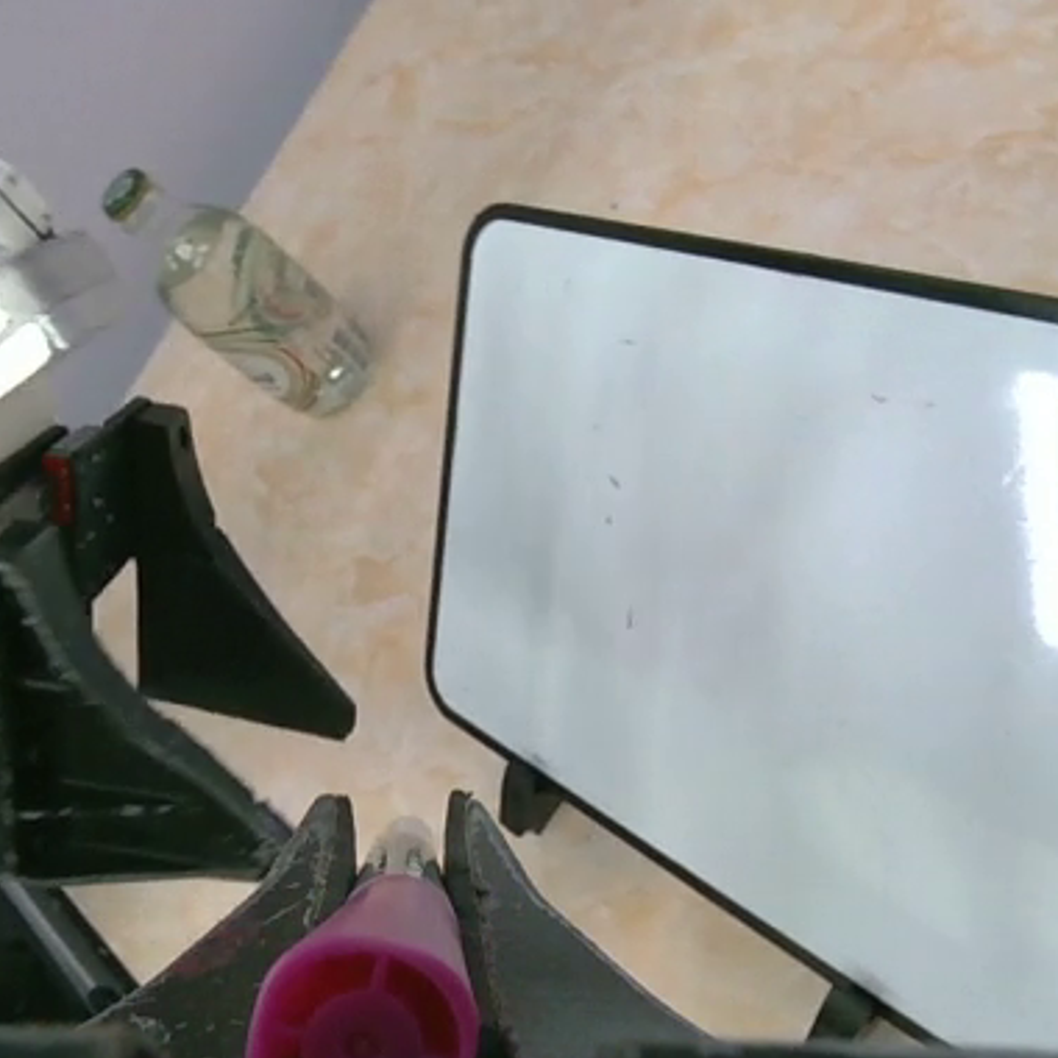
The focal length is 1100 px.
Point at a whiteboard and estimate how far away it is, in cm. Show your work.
Location: (897, 591)
Edges: (812, 959), (928, 281)
Apparent span = sqrt((928 - 812)**2 + (959 - 281)**2) = 688 px
Real span ~ 20.7 cm
Distance from the camera = focal length * real span / apparent span = 1100 * 20.7 / 688 = 33.1 cm
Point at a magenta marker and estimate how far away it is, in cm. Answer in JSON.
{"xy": [366, 1020], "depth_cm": 7.4}
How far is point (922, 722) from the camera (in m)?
0.30
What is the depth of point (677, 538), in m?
0.36
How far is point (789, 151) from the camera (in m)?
0.52
